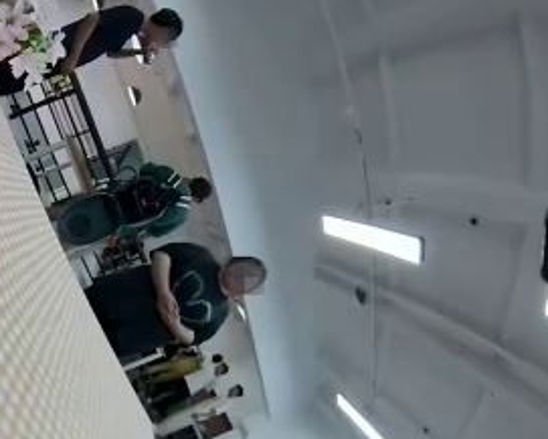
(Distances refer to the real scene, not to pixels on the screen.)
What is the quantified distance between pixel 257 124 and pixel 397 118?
164.5cm

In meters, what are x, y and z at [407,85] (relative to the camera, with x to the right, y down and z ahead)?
(1.247, -1.246, 2.942)

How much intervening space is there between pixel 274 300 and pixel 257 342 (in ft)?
2.494

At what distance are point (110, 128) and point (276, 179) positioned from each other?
4.380 metres

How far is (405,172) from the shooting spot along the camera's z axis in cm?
323.6

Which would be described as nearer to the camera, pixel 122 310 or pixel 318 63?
pixel 122 310

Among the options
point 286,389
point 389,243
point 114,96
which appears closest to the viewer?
point 389,243

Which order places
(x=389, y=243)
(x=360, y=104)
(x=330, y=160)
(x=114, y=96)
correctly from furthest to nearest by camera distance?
(x=114, y=96), (x=330, y=160), (x=360, y=104), (x=389, y=243)

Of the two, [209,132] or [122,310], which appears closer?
[122,310]

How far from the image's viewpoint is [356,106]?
3519 mm

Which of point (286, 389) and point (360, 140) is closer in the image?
point (360, 140)

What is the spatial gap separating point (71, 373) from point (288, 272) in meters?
4.334

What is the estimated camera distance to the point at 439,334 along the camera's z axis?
305.5cm

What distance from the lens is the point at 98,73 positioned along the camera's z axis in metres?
5.957

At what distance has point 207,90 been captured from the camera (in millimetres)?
3708

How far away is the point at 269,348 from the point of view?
4.752 meters

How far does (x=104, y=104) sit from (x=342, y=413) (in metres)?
7.780

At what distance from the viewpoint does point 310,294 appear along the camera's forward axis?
4844 millimetres

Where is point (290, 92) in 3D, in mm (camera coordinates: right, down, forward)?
(247, -1610, 4071)

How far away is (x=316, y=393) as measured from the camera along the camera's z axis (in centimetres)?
538.0

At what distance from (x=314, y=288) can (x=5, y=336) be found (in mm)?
4825

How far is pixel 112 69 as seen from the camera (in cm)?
608.4

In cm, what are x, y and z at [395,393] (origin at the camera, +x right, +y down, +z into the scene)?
(173.9, 214.2, 369.2)
